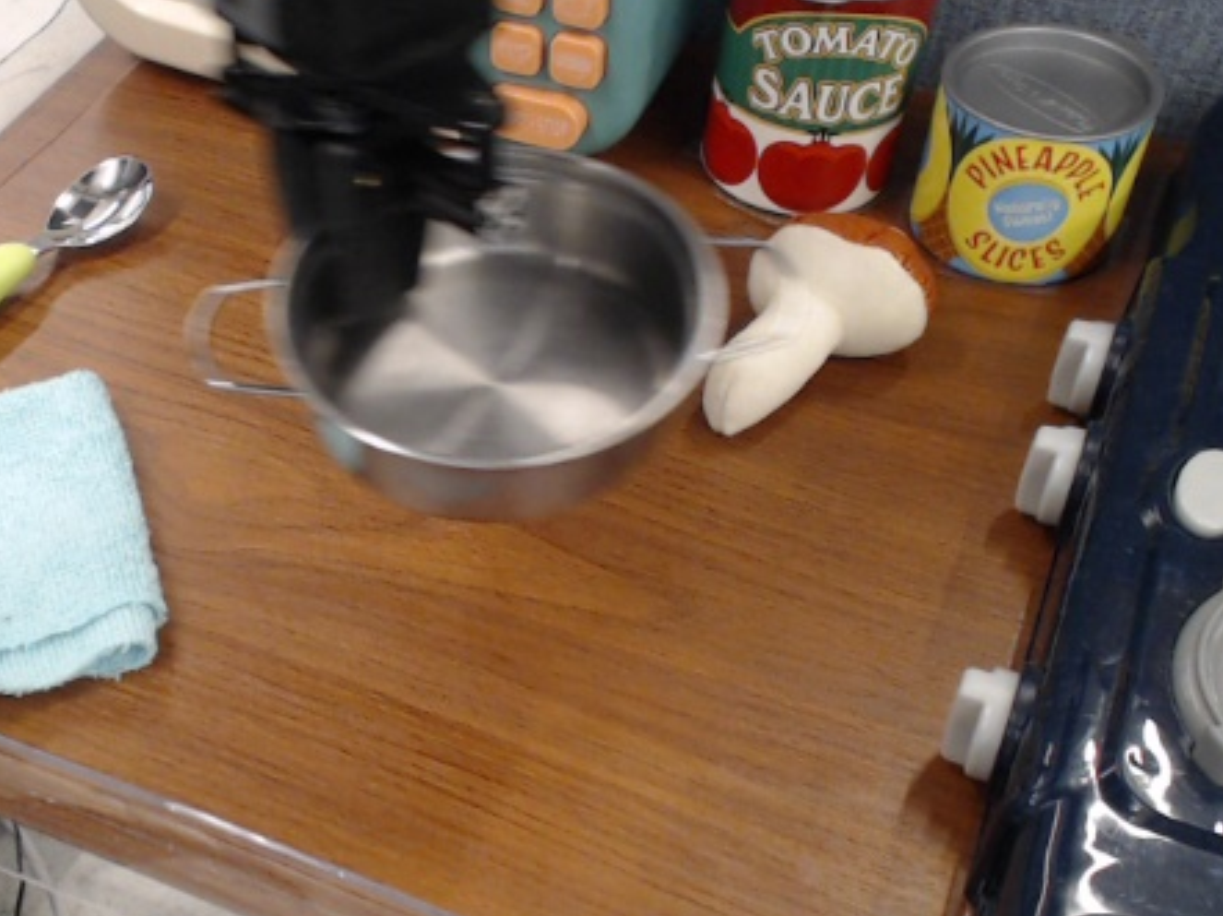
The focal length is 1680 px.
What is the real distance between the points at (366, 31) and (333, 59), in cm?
1.0
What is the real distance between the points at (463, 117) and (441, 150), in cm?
2.7
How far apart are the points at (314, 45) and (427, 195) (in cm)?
4.2
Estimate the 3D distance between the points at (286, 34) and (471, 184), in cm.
5.8
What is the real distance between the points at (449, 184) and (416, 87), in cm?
2.2
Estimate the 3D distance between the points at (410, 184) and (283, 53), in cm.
4.3
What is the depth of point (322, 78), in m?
0.378
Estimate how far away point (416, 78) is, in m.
0.371
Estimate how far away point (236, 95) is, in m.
0.427
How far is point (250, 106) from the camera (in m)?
0.424
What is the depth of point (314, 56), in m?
0.380
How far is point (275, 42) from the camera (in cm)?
39.2
